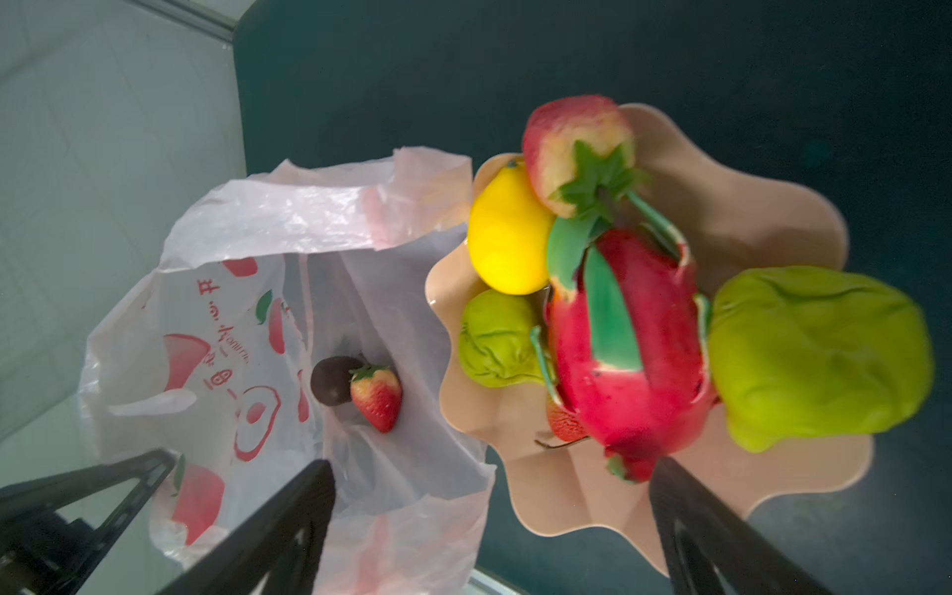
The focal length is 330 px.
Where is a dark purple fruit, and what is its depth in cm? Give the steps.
Location: (332, 381)
Edges: (324, 405), (342, 356)
Apparent span = √((342 - 324)² + (405 - 356)²) = 52 px
Actual span ≈ 6.0 cm
Distance = focal length × actual span / apparent span = 330 × 6.0 / 52 = 38.1 cm
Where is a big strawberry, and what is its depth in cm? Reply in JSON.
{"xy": [576, 149], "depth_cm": 14.1}
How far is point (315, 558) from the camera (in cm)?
8.7
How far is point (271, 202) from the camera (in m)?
0.160
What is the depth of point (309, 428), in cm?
39.9
